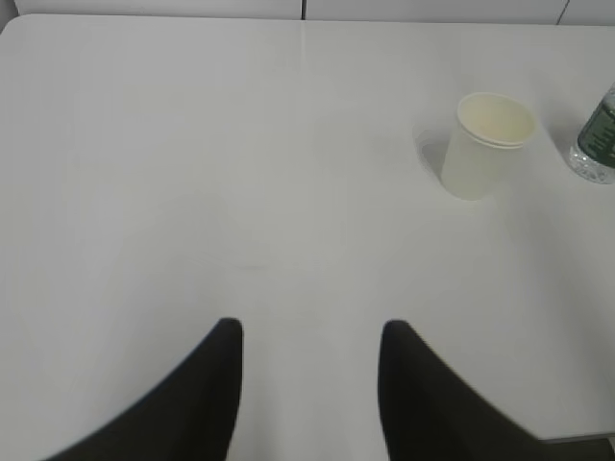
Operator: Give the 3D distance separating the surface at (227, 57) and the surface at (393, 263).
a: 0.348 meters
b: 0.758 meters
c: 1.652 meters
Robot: a
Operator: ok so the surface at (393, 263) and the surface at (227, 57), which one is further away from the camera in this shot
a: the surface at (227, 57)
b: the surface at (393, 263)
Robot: a
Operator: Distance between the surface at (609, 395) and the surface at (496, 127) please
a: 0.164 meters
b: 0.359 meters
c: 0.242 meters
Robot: c
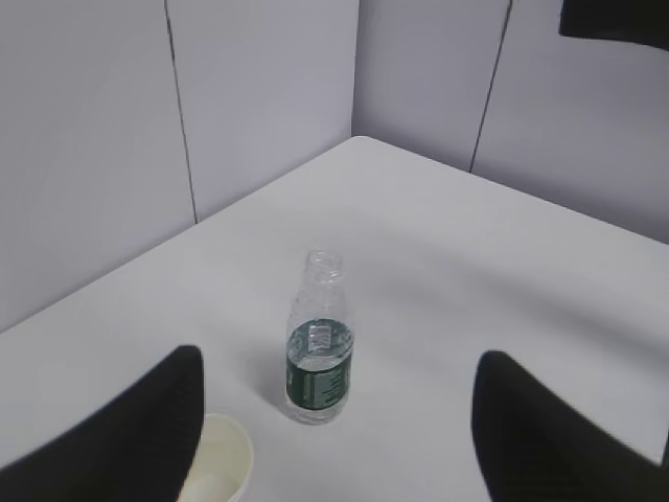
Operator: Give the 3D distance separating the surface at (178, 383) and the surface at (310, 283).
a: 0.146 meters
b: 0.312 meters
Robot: b
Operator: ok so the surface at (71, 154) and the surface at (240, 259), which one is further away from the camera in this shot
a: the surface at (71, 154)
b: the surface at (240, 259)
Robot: b
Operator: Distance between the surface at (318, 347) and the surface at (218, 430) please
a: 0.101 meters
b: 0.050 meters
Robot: a
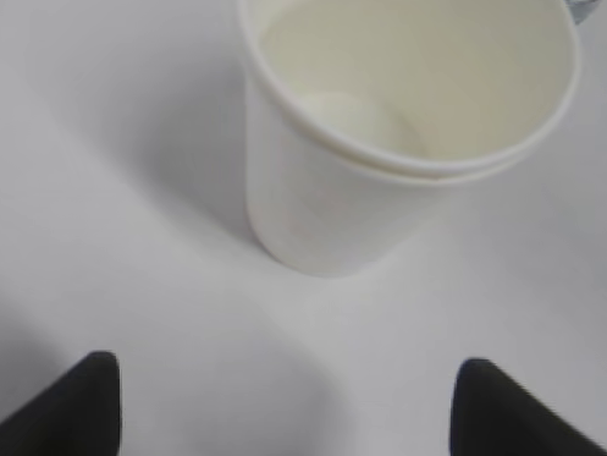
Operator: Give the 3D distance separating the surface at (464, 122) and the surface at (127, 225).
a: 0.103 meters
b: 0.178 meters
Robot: a
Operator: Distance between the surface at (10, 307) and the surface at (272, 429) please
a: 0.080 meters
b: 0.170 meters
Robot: a
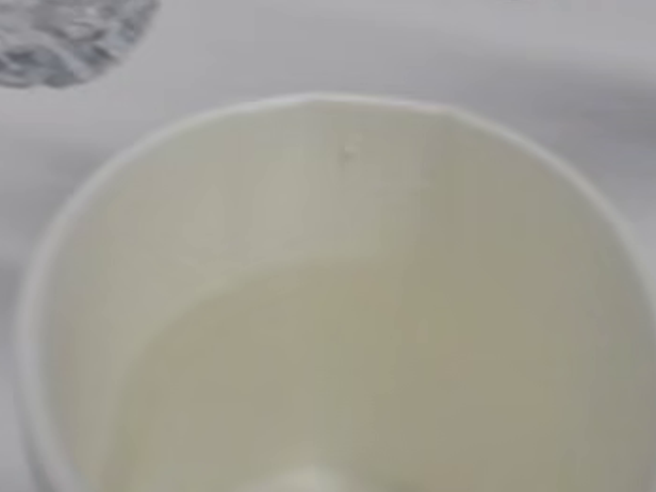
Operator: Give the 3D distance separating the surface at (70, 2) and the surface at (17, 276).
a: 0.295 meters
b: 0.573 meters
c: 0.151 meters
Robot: c
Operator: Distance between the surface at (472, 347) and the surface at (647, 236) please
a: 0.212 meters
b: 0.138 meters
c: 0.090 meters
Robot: a
